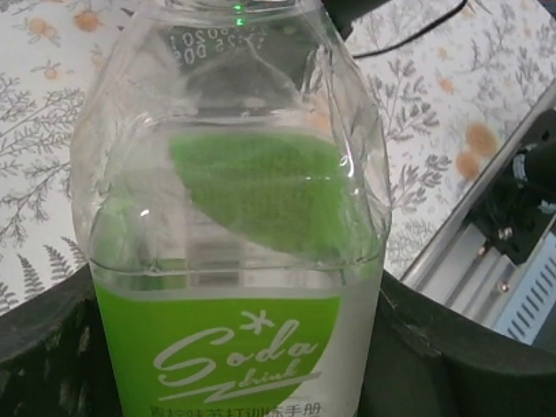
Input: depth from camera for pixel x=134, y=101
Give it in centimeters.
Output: 8.4
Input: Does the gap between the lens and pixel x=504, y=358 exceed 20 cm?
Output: no
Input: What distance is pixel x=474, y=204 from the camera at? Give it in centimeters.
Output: 53.1
